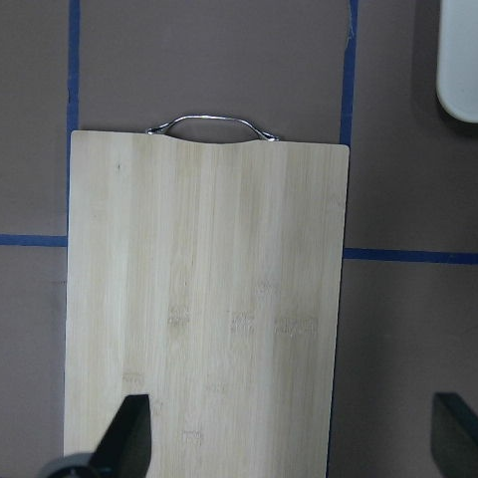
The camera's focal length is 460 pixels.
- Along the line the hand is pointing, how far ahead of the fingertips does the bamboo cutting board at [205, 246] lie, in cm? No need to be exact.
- About 25cm
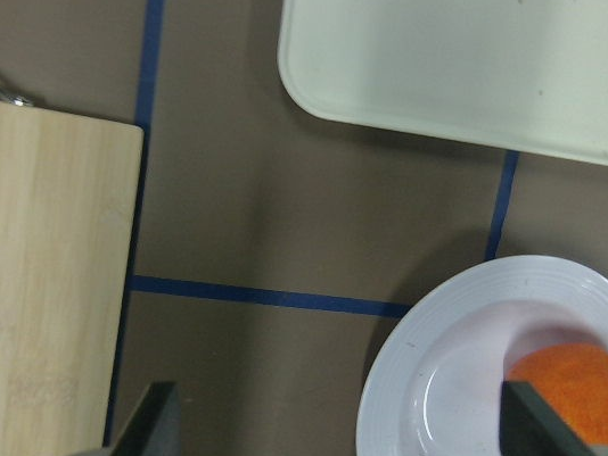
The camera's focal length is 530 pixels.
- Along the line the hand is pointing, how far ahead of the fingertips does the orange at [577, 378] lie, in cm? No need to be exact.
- About 17cm
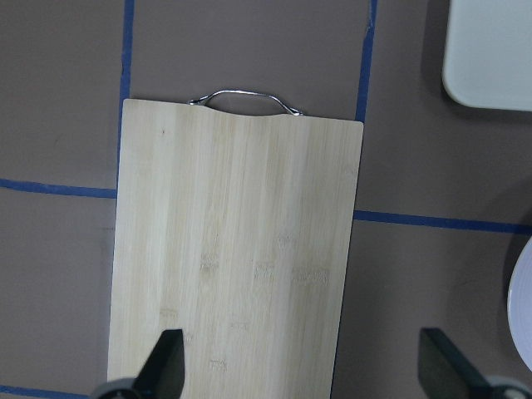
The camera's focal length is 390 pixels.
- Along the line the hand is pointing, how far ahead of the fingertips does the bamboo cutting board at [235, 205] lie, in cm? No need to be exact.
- About 24cm
